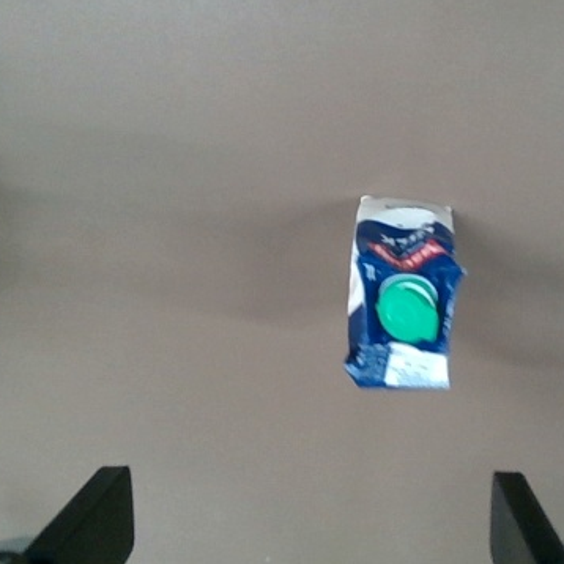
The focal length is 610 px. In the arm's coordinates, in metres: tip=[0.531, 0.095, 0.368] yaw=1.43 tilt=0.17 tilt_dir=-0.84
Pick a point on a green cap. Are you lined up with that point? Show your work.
Green cap: pixel (408, 300)
Spot straight below the gripper: (370, 294)
Error right in the picture ≈ 0.022 m
Error up in the picture ≈ 0.001 m
Picture right, in the arm's axes = (cos(yaw), sin(yaw)) = (cos(1.43), sin(1.43)) = (0.140, 0.990)
Picture up, in the arm's axes = (-sin(yaw), cos(yaw)) = (-0.990, 0.140)
Move = error right · picture right + error up · picture up = 0.022 · (0.140, 0.990) + 0.001 · (-0.990, 0.140) = (0.002, 0.022) m
Goal = tip + move = (0.531, 0.095) + (0.002, 0.022) = (0.533, 0.117) m
Length of the move = √(0.002² + 0.022²) = 0.022 m
Lined up (within 0.02 m)? 0.022 ≥ 0.02, so no
